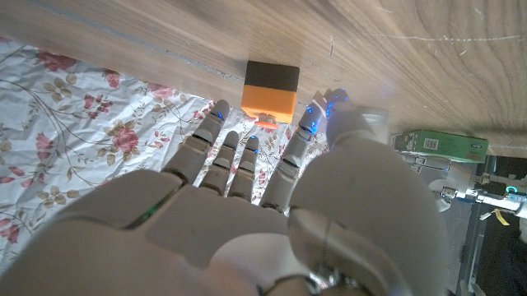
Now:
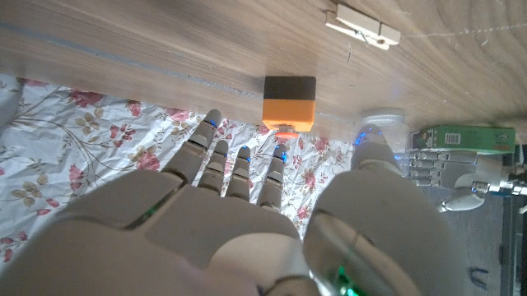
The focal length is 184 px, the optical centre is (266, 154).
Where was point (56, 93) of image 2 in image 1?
[21, 52]
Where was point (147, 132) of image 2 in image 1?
[126, 106]
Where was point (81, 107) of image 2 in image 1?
[50, 71]
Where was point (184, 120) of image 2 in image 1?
[166, 97]
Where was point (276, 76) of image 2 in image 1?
[259, 62]
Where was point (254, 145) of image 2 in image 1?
[240, 131]
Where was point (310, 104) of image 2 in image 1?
[291, 96]
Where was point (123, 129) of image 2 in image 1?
[98, 100]
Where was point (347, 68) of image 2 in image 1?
[330, 62]
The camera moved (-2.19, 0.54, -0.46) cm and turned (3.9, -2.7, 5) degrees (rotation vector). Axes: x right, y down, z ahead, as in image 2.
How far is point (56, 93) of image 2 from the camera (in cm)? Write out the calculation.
Match in image 1: (21, 52)
Lens distortion: small, but non-square pixels can throw off triangulation
Depth by eye ~ 42.1 cm
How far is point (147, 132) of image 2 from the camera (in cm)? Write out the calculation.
Match in image 1: (126, 106)
Lens distortion: small
With the camera's turn undone = (126, 106) rotated by (-3.9, 2.7, -5) degrees = (138, 132)
Shift in x = 138 - 147 = -9 px, too small to triangulate
Depth by eye ~ 50.6 cm
